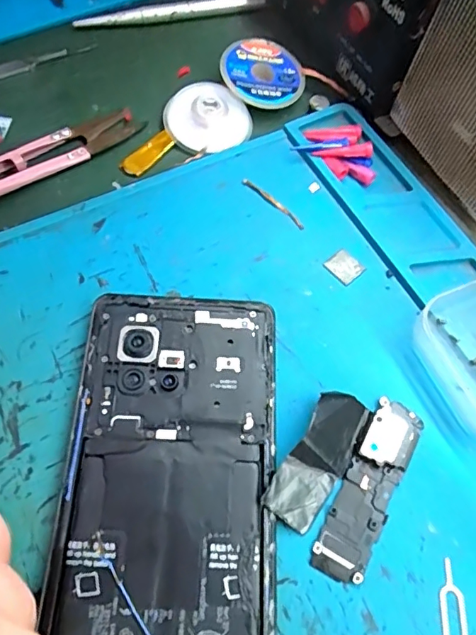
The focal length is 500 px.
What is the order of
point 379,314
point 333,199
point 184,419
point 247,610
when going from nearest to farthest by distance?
1. point 247,610
2. point 184,419
3. point 379,314
4. point 333,199

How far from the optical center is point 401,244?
23.1cm

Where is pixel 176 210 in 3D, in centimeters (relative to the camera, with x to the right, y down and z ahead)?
(-2.9, -5.1, 23.6)

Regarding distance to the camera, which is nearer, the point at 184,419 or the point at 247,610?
the point at 247,610

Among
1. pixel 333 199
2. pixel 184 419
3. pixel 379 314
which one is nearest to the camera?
pixel 184 419

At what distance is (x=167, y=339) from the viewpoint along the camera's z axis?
19.7cm

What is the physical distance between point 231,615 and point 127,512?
0.153ft

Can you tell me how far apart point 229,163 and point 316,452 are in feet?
0.49

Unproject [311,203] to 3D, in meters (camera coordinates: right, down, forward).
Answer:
(0.035, -0.055, 0.241)

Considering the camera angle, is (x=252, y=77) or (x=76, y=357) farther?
(x=252, y=77)

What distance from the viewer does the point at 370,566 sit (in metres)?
0.17

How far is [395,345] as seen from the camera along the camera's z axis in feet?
0.69

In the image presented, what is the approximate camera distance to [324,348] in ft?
0.68

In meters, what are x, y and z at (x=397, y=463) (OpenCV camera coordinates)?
(0.059, 0.054, 0.185)

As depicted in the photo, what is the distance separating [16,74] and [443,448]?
0.914 ft

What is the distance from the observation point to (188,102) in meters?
0.26

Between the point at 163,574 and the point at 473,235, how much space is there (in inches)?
7.84

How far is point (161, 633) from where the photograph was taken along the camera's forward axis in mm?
154

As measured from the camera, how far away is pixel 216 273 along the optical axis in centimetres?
22.3

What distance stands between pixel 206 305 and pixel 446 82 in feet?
0.49

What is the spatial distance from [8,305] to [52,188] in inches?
2.54

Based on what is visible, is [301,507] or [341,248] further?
[341,248]

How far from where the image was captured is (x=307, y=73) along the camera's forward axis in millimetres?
269
